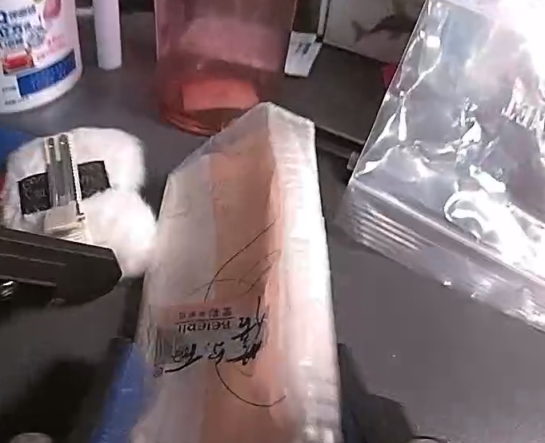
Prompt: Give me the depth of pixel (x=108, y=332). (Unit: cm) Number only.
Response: 14.4

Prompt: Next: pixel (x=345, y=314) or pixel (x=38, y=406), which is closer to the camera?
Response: pixel (x=38, y=406)

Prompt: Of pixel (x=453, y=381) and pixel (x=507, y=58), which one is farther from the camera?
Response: pixel (x=507, y=58)

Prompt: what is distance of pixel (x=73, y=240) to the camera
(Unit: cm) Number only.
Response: 13.7

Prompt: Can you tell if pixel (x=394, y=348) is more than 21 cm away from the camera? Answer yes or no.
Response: no

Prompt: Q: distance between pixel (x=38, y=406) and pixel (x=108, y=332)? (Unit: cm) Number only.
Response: 3.2

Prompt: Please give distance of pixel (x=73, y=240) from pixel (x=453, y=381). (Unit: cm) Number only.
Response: 12.7

